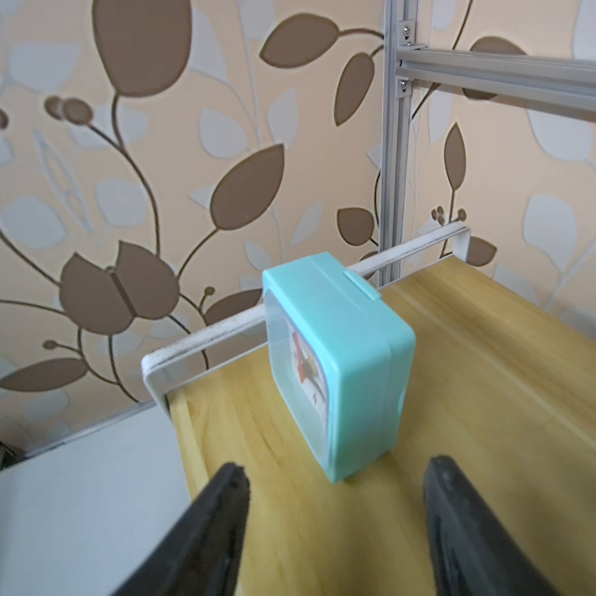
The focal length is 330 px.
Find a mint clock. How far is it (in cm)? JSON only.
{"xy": [341, 371], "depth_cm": 9.8}
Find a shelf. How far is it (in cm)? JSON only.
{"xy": [517, 412], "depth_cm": 14.7}
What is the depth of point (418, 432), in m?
0.14
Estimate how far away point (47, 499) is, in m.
0.46
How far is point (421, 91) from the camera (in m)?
0.49
